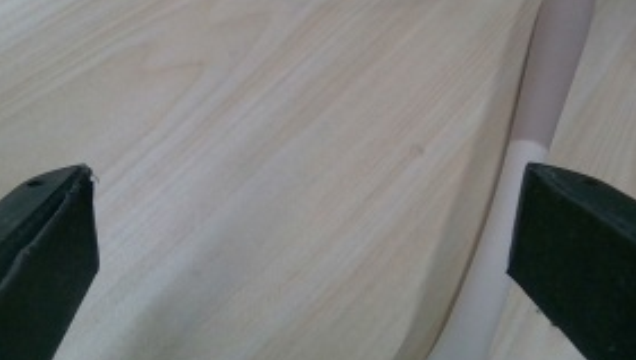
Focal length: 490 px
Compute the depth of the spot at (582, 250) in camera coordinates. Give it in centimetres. 8.3
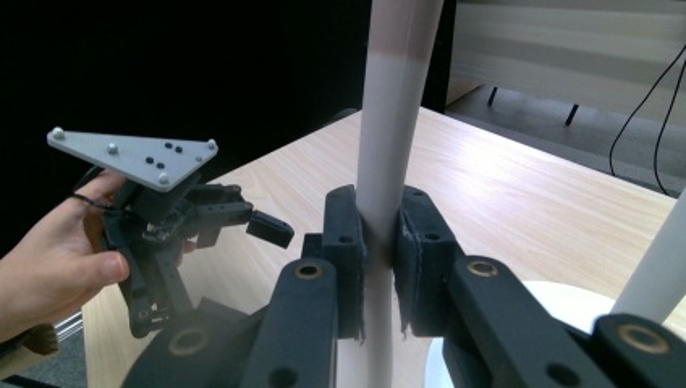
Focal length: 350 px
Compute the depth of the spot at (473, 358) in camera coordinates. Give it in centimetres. 6.6
